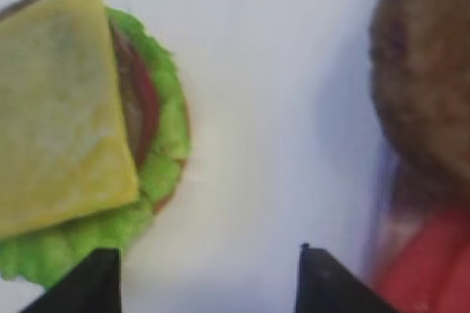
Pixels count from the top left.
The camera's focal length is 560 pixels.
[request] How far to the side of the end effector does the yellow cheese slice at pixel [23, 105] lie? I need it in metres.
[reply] Approximately 0.067 metres to the left.
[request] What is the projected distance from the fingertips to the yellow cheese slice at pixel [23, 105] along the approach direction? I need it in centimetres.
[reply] That'd be 9.6 centimetres.
